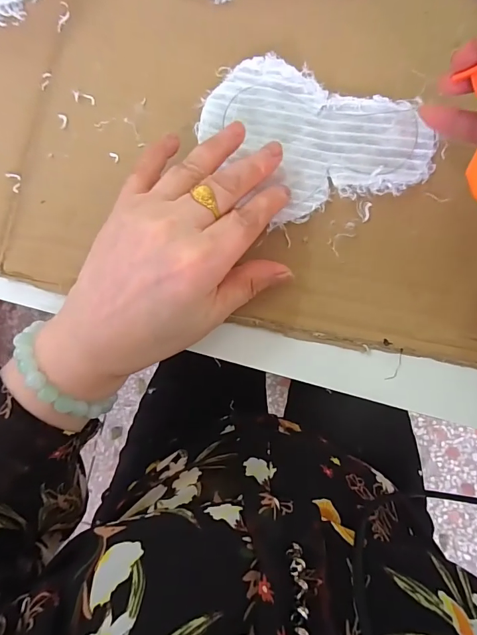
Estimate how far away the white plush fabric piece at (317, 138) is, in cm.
24.9
